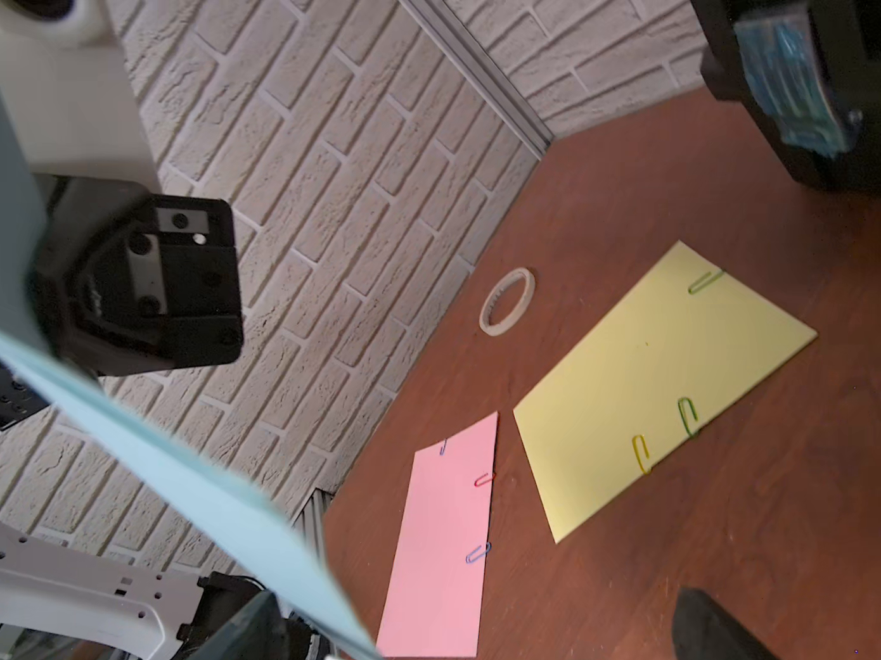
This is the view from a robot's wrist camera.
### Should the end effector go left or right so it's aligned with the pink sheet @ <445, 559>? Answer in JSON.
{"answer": "left"}

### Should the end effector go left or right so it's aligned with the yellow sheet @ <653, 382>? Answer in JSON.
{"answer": "right"}

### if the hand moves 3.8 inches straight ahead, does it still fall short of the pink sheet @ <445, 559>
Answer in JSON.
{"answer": true}

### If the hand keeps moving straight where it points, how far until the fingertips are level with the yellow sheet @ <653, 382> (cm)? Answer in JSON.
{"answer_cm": 21.6}

